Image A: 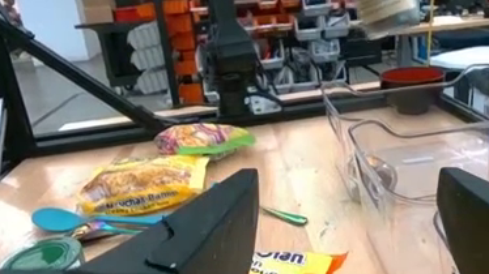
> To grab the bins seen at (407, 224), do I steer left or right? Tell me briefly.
Right, judging by the image.
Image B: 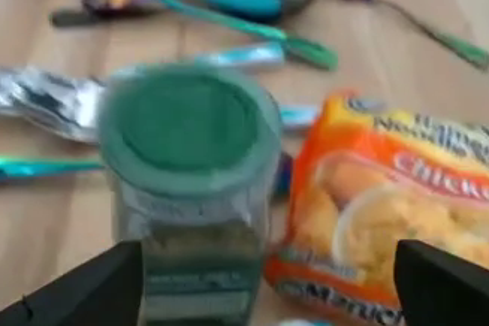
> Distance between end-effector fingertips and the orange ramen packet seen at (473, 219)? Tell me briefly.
About 95 millimetres from the orange ramen packet seen at (473, 219).
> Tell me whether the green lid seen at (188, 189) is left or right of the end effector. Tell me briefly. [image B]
Going by the photo, left.
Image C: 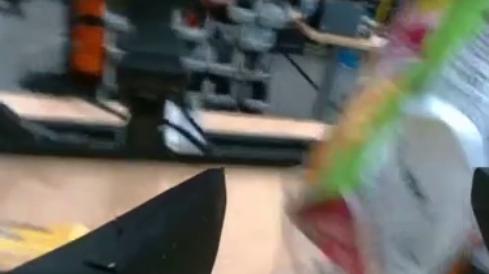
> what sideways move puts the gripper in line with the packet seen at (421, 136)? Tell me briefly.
Close to 24 millimetres right.
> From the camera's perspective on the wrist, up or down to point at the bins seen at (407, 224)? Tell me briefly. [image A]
The answer is down.
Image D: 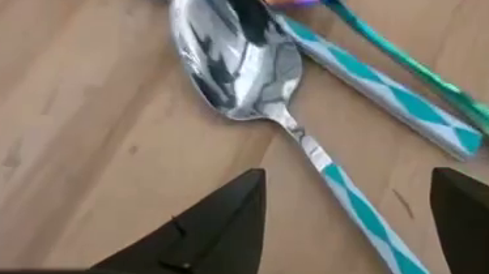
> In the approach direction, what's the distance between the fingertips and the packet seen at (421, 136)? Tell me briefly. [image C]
About 22 millimetres along the axis.
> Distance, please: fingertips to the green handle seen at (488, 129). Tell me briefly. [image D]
86 millimetres in a straight line.
